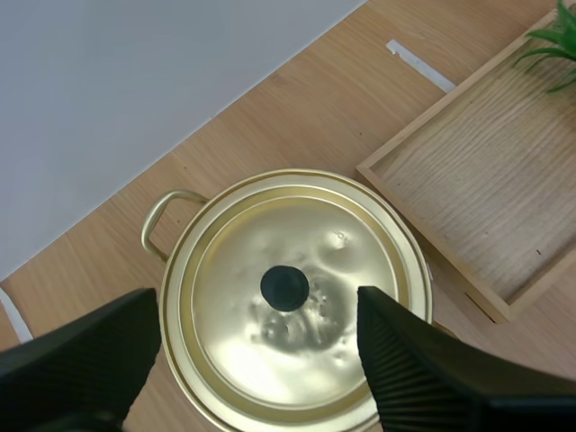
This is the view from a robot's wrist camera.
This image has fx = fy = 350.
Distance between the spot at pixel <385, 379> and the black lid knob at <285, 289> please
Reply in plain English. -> 11.2 cm
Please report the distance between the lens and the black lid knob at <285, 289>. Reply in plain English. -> I'd estimate 19.5 cm.
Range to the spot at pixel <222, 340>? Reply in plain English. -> I'd say 21.8 cm.
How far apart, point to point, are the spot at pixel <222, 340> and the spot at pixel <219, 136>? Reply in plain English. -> My estimate is 20.7 cm.
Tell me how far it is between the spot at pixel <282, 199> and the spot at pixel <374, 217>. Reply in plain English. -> Estimated: 6.4 cm.
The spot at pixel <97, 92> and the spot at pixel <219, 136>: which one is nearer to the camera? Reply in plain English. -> The spot at pixel <97, 92> is nearer the lens.
